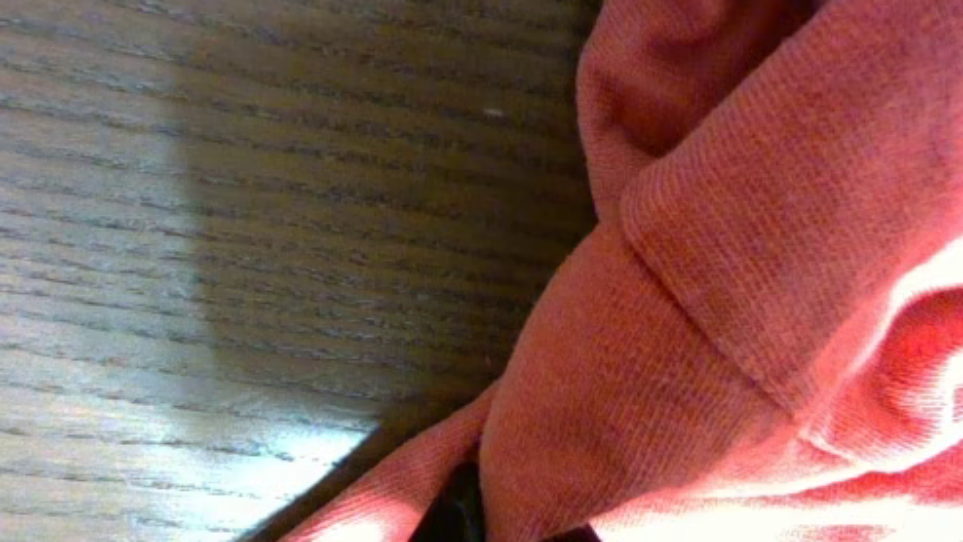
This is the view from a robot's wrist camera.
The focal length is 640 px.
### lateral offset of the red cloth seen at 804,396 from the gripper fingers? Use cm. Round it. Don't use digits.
Right four centimetres

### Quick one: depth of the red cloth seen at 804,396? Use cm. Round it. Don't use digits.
Eight centimetres

